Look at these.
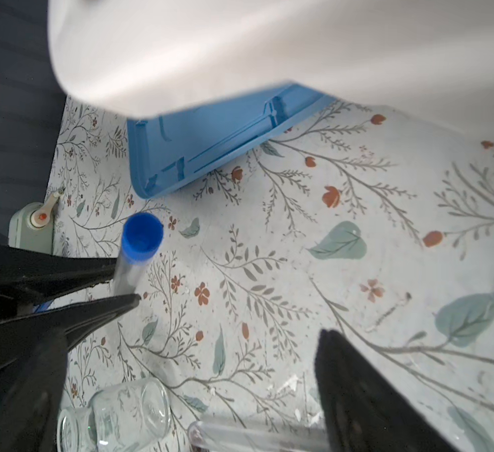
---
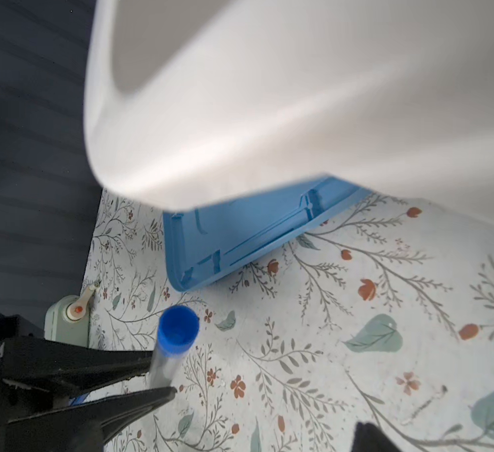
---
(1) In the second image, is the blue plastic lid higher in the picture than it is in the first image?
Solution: No
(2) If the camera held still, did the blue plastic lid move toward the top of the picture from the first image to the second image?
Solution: No
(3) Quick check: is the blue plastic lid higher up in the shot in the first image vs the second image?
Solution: Yes
